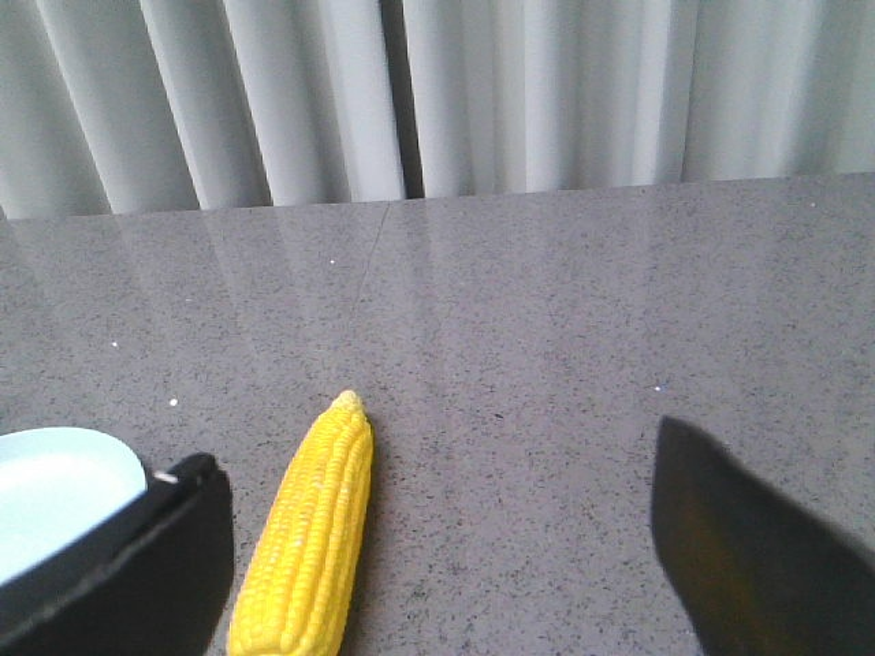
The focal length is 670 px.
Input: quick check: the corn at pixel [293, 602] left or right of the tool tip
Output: Left
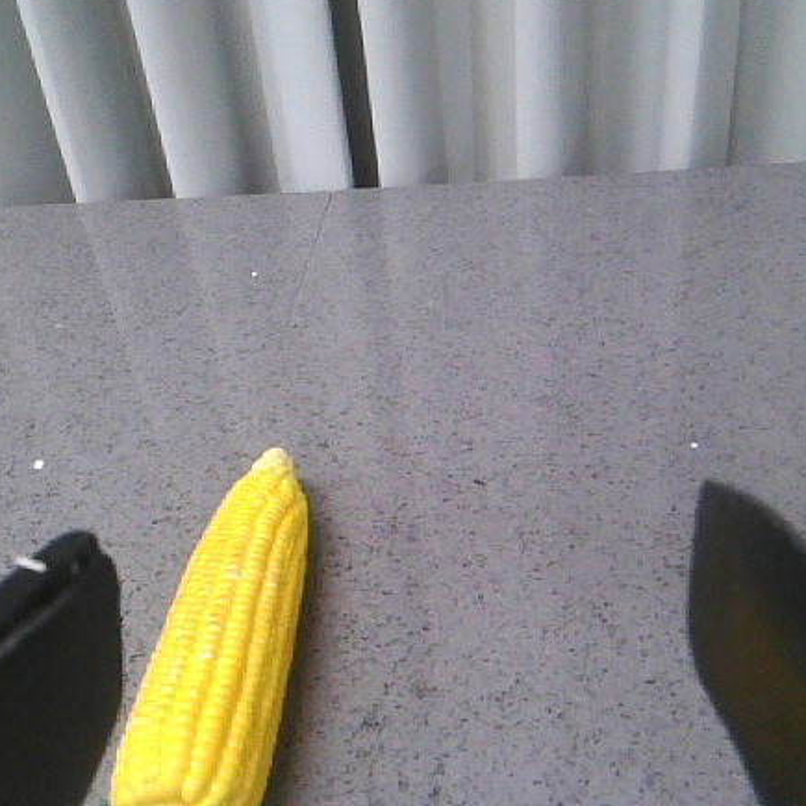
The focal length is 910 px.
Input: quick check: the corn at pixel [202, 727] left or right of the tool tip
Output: Left
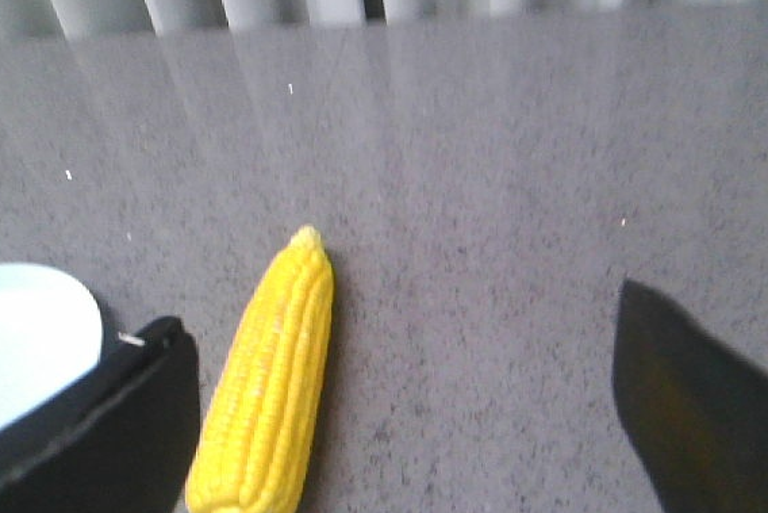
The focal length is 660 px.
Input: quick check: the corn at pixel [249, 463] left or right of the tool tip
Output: Left
